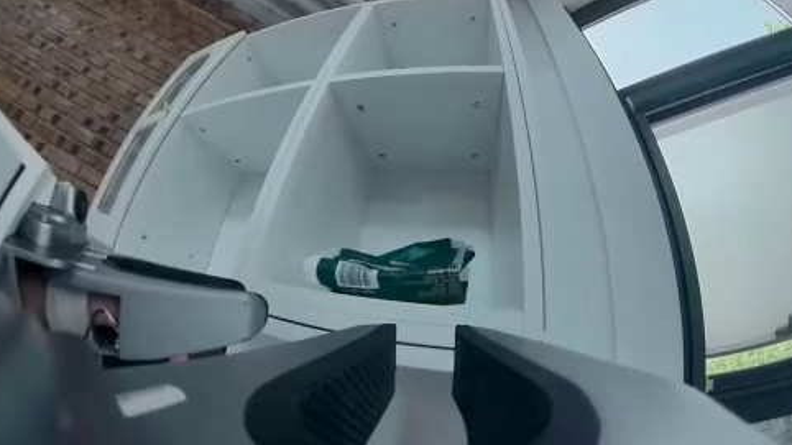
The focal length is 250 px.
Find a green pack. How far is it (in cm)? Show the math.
Location: (391, 270)
Edges: (314, 271), (467, 271)
Span in the image = 467 - 314 = 153 px
Physical span ≈ 14.5 cm
Distance = focal length × physical span / span in the image = 250 × 14.5 / 153 = 23.7 cm
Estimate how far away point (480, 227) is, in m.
0.451
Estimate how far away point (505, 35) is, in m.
0.334
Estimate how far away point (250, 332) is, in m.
0.099
